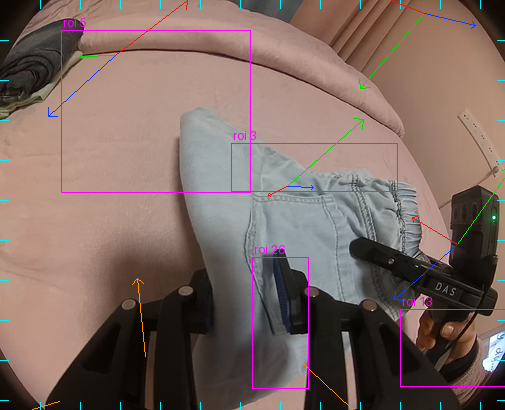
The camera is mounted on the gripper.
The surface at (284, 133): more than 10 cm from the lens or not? Yes
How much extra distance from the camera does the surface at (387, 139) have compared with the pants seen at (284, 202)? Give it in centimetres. About 35.9 cm
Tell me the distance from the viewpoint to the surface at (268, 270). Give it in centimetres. About 12.1 cm
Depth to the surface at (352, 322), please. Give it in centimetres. About 6.2 cm
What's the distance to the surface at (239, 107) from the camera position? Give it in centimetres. About 26.2 cm
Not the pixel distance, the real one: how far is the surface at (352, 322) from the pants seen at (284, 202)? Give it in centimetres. About 11.3 cm
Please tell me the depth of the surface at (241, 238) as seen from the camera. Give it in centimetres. About 11.6 cm
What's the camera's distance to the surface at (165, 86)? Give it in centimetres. About 23.0 cm
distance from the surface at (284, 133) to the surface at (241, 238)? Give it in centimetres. About 20.7 cm
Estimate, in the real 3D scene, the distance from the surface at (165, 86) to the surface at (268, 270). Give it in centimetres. About 28.7 cm
